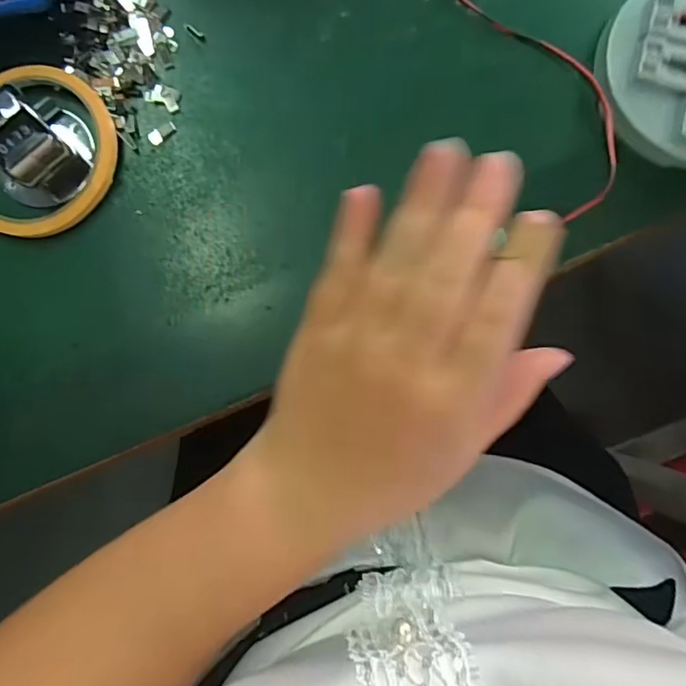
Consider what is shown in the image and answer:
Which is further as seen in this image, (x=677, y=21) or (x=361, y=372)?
(x=677, y=21)

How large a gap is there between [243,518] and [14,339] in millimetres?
166

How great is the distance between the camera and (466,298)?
21.4cm

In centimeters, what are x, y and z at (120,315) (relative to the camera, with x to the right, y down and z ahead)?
(-12.8, -1.6, 31.1)

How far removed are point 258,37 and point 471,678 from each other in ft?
0.982

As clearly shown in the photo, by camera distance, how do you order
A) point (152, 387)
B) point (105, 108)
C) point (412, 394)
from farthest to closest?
point (152, 387) > point (105, 108) > point (412, 394)

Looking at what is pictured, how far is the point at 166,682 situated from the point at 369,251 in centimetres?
19.2

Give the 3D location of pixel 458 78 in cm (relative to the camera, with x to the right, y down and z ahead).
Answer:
(6.1, -14.2, 29.4)

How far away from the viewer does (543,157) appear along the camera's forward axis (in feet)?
0.966

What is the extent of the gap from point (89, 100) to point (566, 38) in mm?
253

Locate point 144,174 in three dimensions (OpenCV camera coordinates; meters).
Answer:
(-0.106, -0.090, 0.283)

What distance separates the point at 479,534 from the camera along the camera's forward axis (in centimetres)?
34.5

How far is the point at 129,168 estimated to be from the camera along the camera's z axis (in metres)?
0.281

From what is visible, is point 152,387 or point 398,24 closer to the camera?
point 398,24

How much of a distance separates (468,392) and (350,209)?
0.082 m

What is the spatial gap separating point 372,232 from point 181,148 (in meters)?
0.130

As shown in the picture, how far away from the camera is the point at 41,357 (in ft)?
0.994

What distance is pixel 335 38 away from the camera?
0.947 feet

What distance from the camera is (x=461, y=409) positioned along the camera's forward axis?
220mm

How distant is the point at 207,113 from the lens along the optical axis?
0.932ft

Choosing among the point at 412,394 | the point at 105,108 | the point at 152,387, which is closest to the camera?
the point at 412,394

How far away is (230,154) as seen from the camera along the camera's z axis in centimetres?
28.5
